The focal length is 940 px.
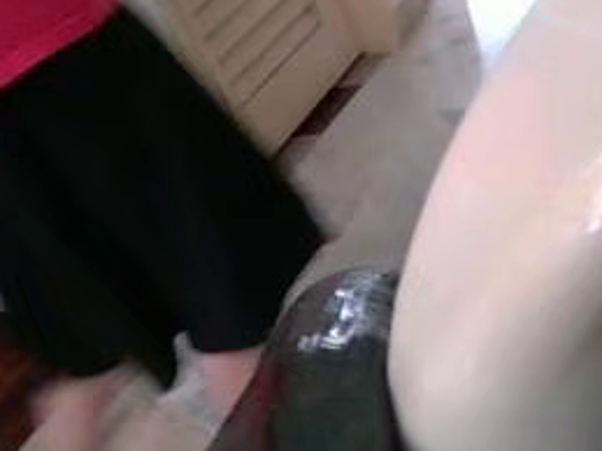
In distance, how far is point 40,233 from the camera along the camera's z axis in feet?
3.054

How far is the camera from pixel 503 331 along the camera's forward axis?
5.4 cm

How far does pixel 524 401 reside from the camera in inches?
2.17

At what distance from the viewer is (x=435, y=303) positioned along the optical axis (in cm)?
5.9

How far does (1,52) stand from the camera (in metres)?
0.887

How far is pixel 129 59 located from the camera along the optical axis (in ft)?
3.093

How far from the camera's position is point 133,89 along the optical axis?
941mm

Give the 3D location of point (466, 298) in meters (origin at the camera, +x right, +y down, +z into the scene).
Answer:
(0.010, 0.004, 0.057)

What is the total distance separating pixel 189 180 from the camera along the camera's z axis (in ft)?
3.162

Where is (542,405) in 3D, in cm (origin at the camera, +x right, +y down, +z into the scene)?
(1.4, 1.1, 5.5)

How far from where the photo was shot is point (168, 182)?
3.143 feet
